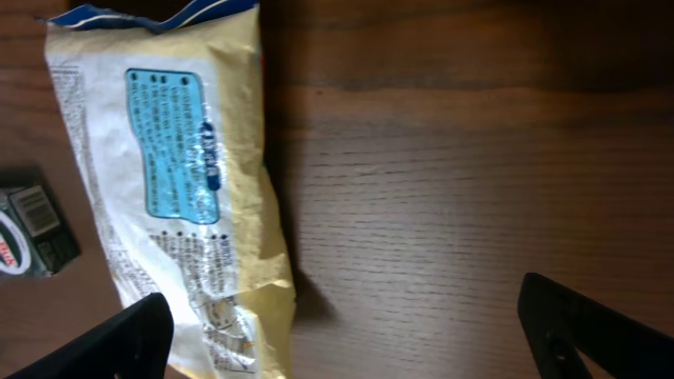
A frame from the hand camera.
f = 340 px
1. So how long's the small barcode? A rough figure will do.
~1 inch
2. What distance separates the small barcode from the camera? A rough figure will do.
~9 inches
